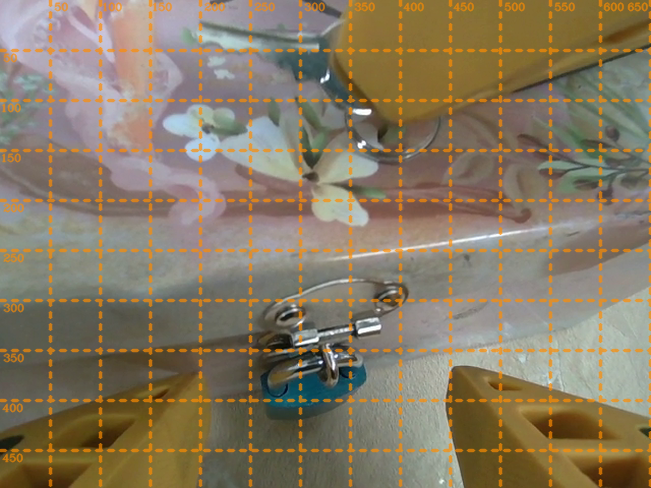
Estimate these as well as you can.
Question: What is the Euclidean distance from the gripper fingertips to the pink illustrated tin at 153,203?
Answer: Roughly 6.0 cm.

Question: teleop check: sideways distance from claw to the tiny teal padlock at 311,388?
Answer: Left: 0.3 cm.

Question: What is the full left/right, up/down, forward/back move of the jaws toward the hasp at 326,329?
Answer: Right: 0.0 cm / up: 2.2 cm / back: 0.7 cm.

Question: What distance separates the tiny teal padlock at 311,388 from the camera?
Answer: Roughly 9.4 cm.

